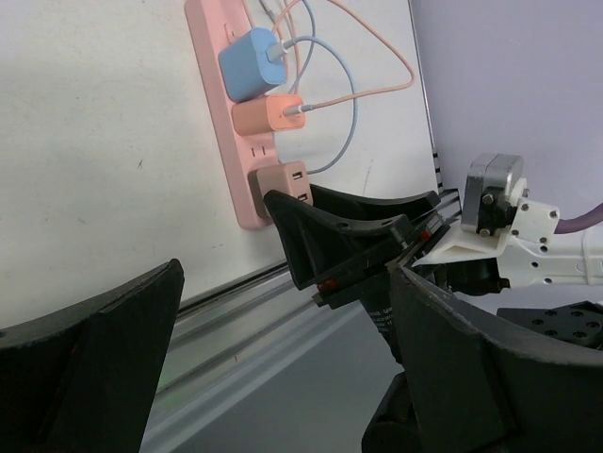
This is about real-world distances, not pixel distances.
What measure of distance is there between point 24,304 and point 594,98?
759 mm

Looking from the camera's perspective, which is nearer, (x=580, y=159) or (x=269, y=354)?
(x=269, y=354)

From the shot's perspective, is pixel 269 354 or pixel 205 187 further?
pixel 269 354

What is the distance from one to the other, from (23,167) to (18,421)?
0.681ft

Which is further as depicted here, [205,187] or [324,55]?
[324,55]

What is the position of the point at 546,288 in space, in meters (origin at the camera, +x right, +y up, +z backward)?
(0.460, -0.110, -0.680)

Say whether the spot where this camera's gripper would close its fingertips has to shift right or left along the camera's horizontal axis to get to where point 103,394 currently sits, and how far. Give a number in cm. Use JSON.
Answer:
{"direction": "left", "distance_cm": 4.2}

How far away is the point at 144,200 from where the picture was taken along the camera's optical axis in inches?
10.78

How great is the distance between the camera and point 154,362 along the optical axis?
0.400 feet

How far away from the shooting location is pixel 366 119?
510 millimetres

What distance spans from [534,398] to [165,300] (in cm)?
11.2

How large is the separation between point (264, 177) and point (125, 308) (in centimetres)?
21.0

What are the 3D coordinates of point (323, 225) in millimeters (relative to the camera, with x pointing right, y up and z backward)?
(16, 3, -255)

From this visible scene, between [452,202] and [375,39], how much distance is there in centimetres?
35.0

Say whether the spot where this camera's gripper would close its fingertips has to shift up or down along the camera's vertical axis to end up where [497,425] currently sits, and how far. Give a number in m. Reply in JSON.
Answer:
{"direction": "down", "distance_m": 0.020}

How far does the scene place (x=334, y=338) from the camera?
16.76 inches

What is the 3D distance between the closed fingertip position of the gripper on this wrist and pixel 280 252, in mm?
224

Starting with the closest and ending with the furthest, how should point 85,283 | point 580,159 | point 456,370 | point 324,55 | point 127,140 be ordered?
point 456,370
point 85,283
point 127,140
point 324,55
point 580,159

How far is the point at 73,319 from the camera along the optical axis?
86mm

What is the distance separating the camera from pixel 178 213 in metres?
0.293

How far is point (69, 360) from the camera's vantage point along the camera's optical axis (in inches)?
2.99

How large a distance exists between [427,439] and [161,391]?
0.227m

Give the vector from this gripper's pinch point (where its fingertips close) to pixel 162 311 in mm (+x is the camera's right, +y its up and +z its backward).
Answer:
(-42, -11, 22)

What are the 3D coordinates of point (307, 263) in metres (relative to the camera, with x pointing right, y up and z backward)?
(0.006, -0.027, -0.283)

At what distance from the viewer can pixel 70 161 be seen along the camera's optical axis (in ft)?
0.783

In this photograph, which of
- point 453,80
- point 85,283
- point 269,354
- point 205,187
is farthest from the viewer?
point 453,80

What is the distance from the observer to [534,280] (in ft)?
0.696
